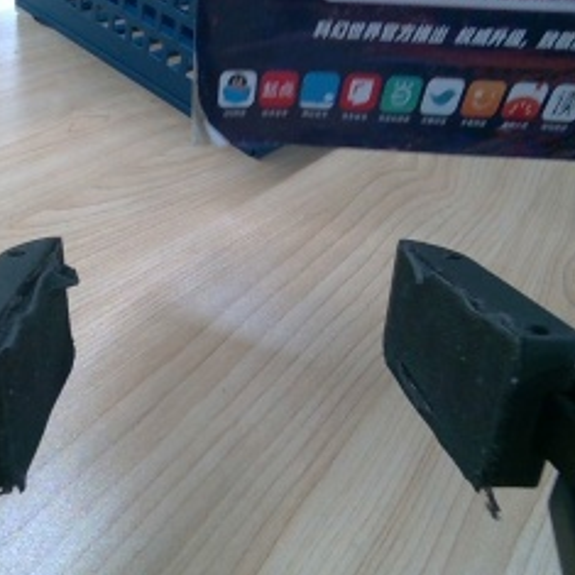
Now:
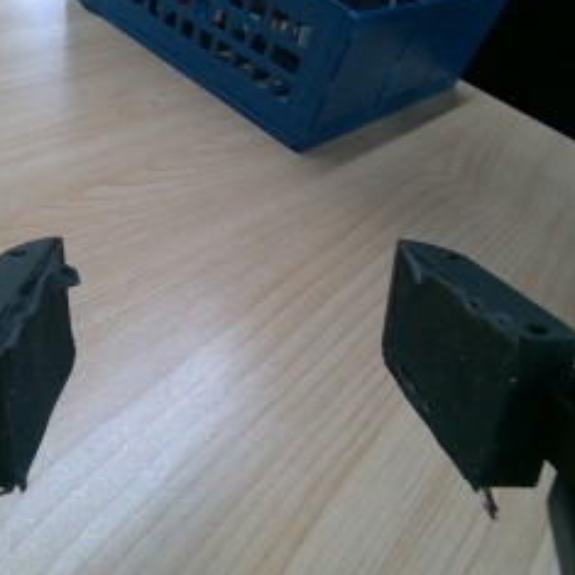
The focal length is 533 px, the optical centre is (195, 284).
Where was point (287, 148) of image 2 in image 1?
[244, 154]
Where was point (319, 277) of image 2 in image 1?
[275, 291]
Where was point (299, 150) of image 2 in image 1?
[257, 155]
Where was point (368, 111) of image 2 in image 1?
hidden
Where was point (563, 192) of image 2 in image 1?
[537, 179]
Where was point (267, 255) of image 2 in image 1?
[221, 272]
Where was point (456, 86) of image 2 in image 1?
hidden
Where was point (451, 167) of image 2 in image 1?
[418, 161]
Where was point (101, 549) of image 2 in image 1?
out of view
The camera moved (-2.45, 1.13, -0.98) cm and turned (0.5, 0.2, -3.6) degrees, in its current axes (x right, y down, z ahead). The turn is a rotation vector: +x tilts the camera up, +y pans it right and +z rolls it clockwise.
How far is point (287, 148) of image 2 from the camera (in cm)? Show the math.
Same point in image 1: (244, 154)
Lens distortion: small
Corrected for the turn = (244, 154) rotated by (-0.5, -0.2, 3.6) degrees = (250, 162)
Parallax in x = 250 - 287 = -37 px
Pixels from centre = 250 - 195 = 55 px
Depth = (focal length * move right - pixels from centre * move ahead) / parallax = (533 * (-2.45) - 55 * (-0.98)) / (-37) = (-1305.85 - (-53.9)) / (-37) = -1251.95 / (-37) = 33.8 cm
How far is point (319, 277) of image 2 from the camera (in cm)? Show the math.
Same point in image 1: (275, 291)
Lens distortion: small
Corrected for the turn = (275, 291) rotated by (-0.5, -0.2, 3.6) degrees = (272, 301)
Parallax in x = 272 - 319 = -47 px
Pixels from centre = 272 - 195 = 77 px
Depth = (focal length * move right - pixels from centre * move ahead) / parallax = (533 * (-2.45) - 77 * (-0.98)) / (-47) = (-1305.85 - (-75.46)) / (-47) = -1230.39 / (-47) = 26.2 cm
